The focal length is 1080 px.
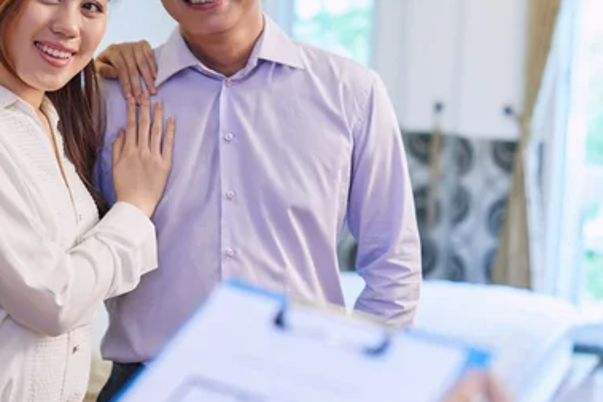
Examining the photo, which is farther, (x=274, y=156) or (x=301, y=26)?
(x=301, y=26)

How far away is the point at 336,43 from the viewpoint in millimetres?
6597

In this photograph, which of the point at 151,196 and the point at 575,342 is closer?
the point at 151,196

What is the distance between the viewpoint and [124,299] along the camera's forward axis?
198 centimetres

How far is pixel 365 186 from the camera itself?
2085mm

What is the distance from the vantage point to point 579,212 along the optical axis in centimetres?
609

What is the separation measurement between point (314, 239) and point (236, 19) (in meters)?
0.43

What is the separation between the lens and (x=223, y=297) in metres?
1.01

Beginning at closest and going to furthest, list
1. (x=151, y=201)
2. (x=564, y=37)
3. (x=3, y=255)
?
1. (x=3, y=255)
2. (x=151, y=201)
3. (x=564, y=37)

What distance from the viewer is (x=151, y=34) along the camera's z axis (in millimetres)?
6005

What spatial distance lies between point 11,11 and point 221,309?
857 millimetres

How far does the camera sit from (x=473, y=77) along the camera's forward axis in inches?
241

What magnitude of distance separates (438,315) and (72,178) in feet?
8.50

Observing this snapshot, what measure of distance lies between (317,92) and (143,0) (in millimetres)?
4028

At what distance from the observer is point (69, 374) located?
65.1 inches

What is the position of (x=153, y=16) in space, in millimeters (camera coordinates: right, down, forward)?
(-832, -1038, 6033)

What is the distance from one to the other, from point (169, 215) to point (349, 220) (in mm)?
400

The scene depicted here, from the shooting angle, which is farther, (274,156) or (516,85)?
(516,85)

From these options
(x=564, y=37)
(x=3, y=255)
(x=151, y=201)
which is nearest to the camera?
(x=3, y=255)

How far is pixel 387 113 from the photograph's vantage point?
2.10 meters

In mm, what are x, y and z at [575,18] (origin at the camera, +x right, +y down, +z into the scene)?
(1509, -1011, 6021)

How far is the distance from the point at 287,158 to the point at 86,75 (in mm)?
399

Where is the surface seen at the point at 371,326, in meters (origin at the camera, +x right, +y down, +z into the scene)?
(0.06, 0.11, 0.97)
